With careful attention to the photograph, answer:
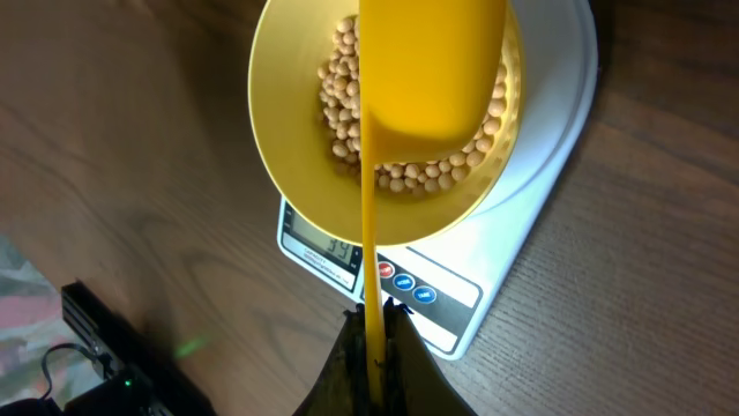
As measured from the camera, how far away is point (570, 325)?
199 mm

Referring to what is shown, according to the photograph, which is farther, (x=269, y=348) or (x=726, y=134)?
(x=269, y=348)

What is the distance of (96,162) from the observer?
1.421 feet

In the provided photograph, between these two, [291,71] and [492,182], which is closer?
[492,182]

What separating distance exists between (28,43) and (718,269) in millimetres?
687

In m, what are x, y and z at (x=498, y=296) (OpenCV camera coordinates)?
(0.077, 0.052, 0.217)

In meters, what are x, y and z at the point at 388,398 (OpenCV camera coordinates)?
(0.004, 0.032, 0.062)

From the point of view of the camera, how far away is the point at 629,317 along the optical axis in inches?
7.25

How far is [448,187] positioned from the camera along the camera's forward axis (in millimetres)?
171

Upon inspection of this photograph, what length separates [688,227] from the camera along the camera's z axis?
0.541ft

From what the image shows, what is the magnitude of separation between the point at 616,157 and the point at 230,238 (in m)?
0.291

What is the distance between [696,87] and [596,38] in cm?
4.7

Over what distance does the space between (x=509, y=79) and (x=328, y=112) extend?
0.085 m

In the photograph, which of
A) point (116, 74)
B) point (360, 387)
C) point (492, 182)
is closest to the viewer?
point (360, 387)

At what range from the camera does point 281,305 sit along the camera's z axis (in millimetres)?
317

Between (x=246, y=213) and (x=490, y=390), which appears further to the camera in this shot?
(x=246, y=213)

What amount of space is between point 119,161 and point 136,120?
6.3cm

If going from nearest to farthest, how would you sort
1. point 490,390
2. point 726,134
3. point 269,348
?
point 726,134 < point 490,390 < point 269,348

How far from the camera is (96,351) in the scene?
0.475m

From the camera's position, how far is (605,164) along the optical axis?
17.6 cm

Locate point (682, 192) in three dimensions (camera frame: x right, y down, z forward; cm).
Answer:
(14.0, -0.6, 16.4)

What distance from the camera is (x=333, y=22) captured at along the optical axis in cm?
17.2

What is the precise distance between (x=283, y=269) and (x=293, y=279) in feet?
0.040
